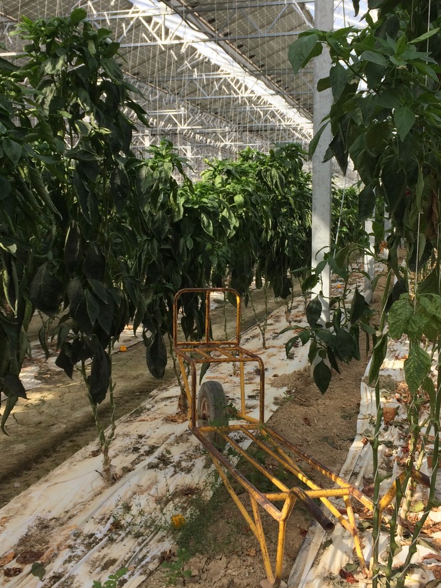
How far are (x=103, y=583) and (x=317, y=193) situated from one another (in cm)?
330

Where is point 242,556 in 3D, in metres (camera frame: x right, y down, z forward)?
(0.10, 1.14, 2.94)

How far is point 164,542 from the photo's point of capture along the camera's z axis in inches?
121

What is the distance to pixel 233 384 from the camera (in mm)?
5660

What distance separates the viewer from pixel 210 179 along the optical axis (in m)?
6.02

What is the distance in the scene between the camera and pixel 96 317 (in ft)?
9.13

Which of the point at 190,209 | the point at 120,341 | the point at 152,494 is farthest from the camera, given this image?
the point at 120,341

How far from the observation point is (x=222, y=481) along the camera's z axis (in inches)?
137

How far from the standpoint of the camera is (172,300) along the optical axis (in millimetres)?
4320

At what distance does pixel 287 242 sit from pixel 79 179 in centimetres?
454

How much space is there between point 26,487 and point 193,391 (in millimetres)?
1150

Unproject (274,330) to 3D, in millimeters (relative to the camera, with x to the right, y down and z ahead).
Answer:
(659, 438, 8035)

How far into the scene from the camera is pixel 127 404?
548cm

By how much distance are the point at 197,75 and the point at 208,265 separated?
1303cm

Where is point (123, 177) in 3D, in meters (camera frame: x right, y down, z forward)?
(-0.43, -0.52, 2.94)

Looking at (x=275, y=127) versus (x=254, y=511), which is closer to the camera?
(x=254, y=511)

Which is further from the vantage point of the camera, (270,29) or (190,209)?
(270,29)

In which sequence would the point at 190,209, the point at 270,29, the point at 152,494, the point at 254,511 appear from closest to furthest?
the point at 254,511, the point at 152,494, the point at 190,209, the point at 270,29

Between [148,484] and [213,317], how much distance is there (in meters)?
5.51

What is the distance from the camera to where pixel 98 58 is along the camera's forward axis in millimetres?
2848

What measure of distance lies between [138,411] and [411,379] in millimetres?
3554

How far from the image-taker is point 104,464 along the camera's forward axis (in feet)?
12.0

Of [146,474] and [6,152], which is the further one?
[146,474]
